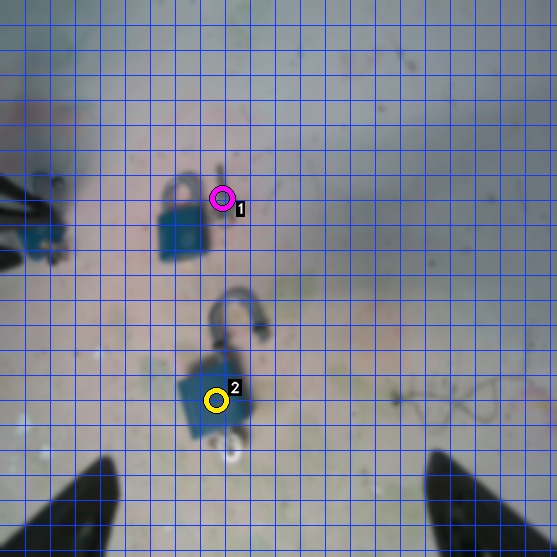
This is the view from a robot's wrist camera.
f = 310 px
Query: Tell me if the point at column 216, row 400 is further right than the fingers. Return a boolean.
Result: false
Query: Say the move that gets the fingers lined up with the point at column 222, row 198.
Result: left 3 cm, up 4 cm
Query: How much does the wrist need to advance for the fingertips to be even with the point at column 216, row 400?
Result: 10 cm
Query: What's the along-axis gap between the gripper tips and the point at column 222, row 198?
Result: 19 cm
